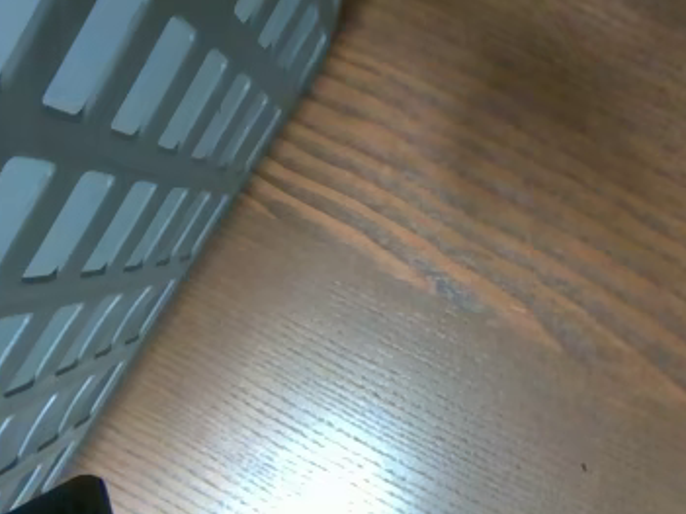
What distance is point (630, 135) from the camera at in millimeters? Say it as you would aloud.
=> Two hundred fifty-eight millimetres
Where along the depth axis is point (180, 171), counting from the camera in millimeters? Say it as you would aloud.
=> One hundred eighty-five millimetres
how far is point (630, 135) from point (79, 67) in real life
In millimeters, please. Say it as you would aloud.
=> Two hundred nineteen millimetres
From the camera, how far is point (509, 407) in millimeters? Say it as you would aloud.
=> Two hundred sixty-five millimetres
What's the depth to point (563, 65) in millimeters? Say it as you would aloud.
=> Two hundred sixty-four millimetres
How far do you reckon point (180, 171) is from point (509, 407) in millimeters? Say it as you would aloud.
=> One hundred sixty-seven millimetres
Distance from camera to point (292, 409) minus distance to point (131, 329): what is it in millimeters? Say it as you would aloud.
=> Forty-seven millimetres
